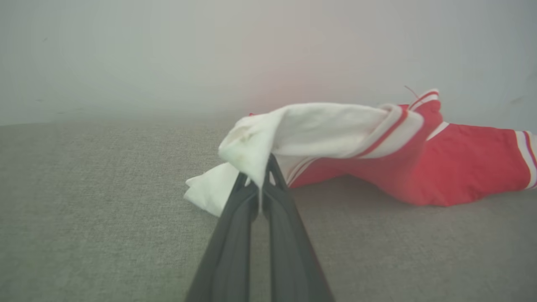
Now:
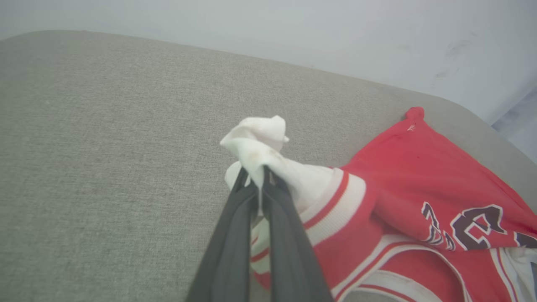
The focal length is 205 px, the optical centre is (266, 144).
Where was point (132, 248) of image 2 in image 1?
out of view
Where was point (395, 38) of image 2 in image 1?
[489, 79]
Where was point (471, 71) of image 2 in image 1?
out of view
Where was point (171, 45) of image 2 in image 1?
[176, 149]
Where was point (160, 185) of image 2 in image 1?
out of view
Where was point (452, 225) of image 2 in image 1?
out of view
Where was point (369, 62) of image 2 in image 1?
[449, 110]
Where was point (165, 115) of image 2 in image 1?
out of view
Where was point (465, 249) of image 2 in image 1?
out of view
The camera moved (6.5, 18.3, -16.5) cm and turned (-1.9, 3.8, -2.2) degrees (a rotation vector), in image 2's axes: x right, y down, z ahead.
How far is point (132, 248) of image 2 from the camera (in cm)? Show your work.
In image 1: out of view, so can't triangulate
Depth ~ 14.0 cm
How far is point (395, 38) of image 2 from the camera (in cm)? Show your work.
In image 1: (489, 79)
Lens distortion: too large to triangulate
Depth ~ 59.9 cm
